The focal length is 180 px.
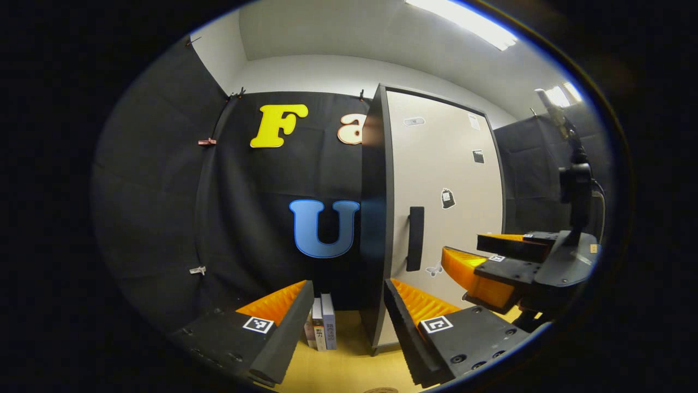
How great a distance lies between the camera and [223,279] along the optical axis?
667 mm

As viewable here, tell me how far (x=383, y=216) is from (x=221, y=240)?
0.810 meters

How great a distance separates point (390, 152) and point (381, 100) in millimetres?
176

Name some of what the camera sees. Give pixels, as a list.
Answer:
- tabletop (344, 371)

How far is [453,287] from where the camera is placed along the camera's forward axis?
0.354m

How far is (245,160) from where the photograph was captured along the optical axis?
0.763m

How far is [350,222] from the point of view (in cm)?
81.8

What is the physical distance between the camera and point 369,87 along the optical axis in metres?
1.043

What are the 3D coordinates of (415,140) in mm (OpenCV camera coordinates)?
(165, -161, 373)

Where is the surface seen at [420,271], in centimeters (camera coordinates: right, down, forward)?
(17.1, 18.9, 34.9)

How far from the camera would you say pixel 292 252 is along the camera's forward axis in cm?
76.3

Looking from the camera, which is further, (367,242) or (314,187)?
(314,187)

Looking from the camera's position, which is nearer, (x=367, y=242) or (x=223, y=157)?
(x=367, y=242)

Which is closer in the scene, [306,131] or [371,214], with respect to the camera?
[371,214]

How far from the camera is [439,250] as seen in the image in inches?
13.96

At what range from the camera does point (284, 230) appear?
769 mm

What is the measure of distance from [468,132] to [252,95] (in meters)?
1.182

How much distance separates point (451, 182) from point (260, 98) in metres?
1.132
